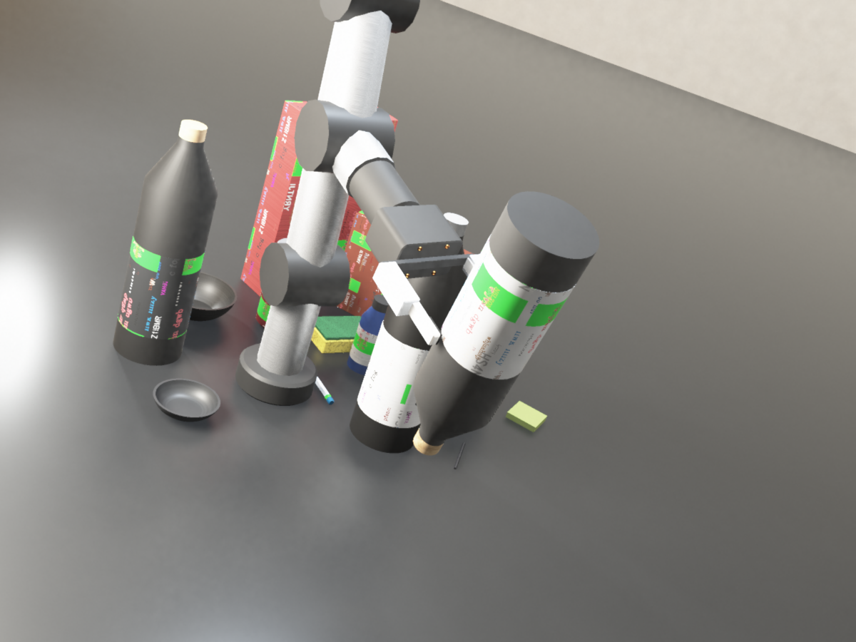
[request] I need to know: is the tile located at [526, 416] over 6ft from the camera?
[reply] no
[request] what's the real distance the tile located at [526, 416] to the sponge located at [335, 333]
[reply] around 1.0ft
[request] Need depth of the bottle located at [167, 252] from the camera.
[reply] around 4.0ft
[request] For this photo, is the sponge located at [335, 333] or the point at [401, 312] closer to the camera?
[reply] the point at [401, 312]
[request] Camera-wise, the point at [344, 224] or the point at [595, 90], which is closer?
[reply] the point at [344, 224]
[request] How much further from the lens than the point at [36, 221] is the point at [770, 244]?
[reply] around 3.7ft
